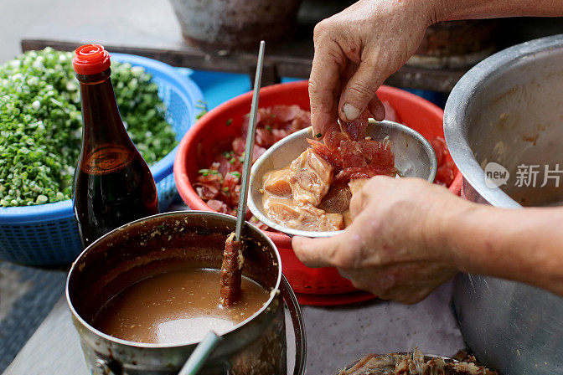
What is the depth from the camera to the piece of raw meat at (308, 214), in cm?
103.3
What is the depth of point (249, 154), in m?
0.93
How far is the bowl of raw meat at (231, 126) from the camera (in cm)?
121.7
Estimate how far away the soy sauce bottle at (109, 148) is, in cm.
102.1
